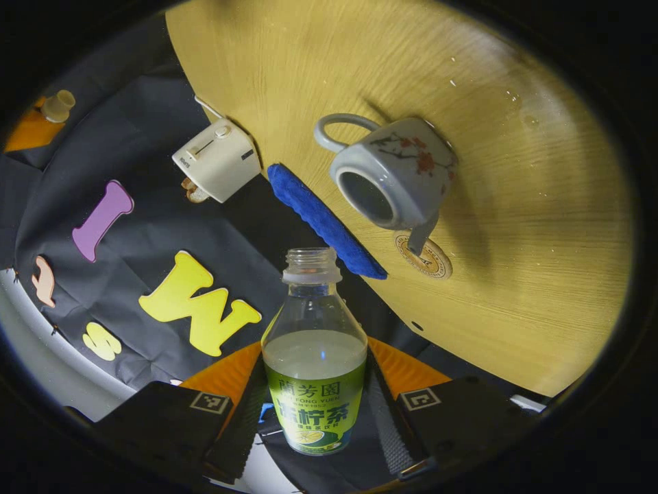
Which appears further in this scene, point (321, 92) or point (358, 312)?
point (358, 312)

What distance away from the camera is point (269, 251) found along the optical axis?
588 millimetres

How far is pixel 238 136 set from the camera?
348mm

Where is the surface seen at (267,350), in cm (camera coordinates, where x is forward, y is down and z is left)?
(10.0, 6.2, 3.2)

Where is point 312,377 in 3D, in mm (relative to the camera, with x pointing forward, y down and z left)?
(87, 71, 6)

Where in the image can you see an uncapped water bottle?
[315, 370]

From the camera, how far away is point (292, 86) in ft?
0.624

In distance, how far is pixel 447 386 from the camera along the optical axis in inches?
2.48

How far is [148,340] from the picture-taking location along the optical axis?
49.7cm

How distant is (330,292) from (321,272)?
0.047 ft

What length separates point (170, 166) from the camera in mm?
473

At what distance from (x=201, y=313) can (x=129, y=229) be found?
1.229 feet

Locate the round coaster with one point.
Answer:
(430, 259)

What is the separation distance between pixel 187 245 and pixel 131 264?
0.227 m

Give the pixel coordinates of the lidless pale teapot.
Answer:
[393,172]

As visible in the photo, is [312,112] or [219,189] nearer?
[312,112]

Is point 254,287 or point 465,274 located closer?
point 465,274

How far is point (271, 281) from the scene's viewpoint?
600mm

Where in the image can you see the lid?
(57, 105)

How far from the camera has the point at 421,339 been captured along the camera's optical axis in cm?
80.8

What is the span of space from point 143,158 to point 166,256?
35.0cm
